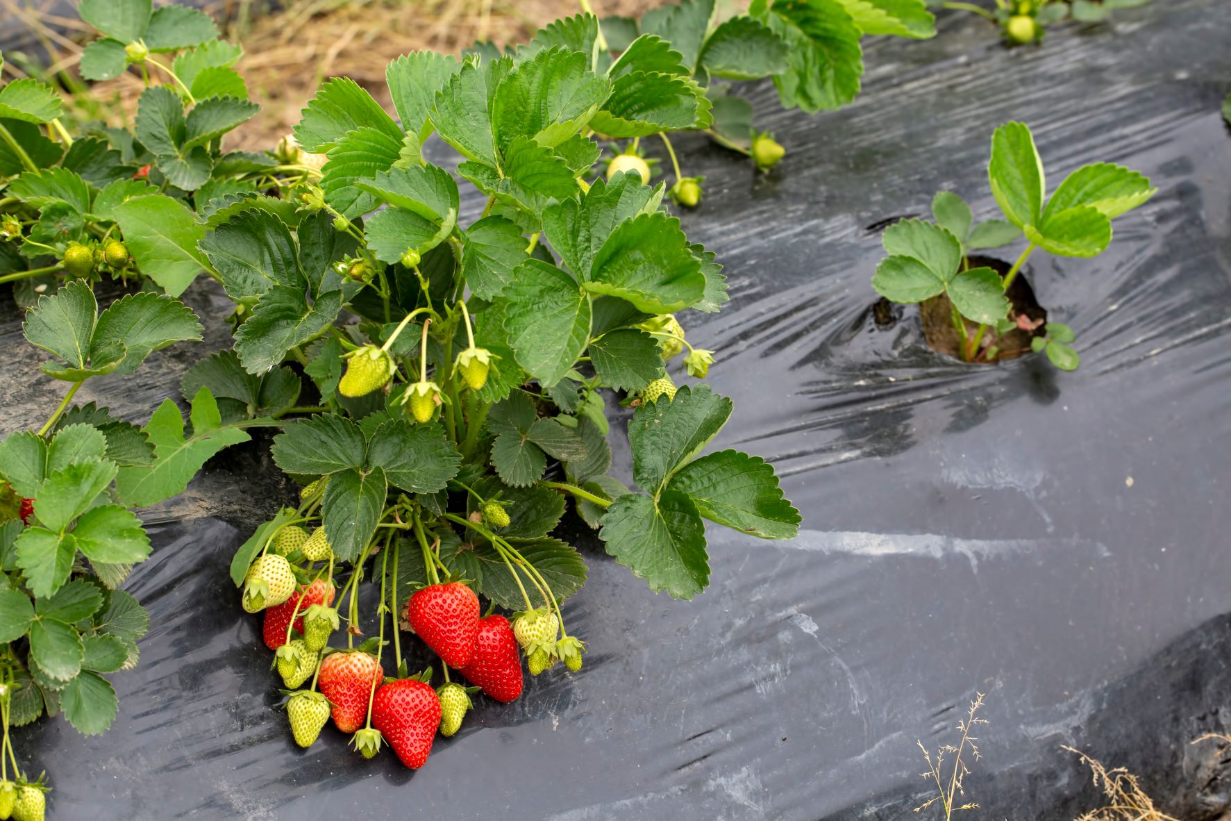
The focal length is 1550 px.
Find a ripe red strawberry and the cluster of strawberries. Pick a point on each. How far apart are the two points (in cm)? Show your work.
Ripe red strawberry: at (407, 719), depth ~ 66.8 cm
Cluster of strawberries: at (364, 671), depth ~ 67.3 cm
Difference in the image plane ~ 2.8 cm
Depth difference = 67.3 - 66.8 = 0.5 cm
Straight-line distance = sqrt(difference in the image plane**2 + depth difference**2) = sqrt(2.8**2 + 0.5**2) = 2.8 cm
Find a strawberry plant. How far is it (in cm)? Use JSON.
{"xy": [1025, 214], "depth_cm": 85.8}
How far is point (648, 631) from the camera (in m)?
0.75
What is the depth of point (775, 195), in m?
0.94
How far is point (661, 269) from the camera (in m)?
0.64
